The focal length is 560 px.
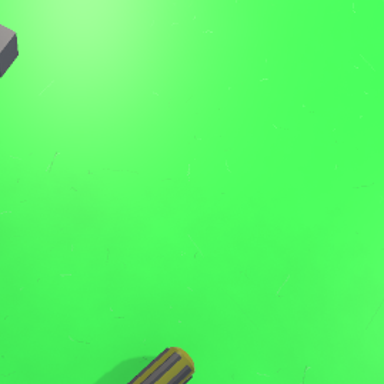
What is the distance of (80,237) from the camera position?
1.142 feet

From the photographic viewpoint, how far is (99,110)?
1.288ft

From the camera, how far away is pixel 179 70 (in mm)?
422

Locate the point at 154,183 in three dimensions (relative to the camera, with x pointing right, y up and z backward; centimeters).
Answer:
(-2.5, 0.6, -37.7)

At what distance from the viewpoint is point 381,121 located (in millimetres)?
439

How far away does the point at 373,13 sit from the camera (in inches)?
19.12

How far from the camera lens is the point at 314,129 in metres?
0.423

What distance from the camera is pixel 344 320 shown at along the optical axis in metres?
0.362

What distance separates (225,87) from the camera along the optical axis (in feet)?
1.389
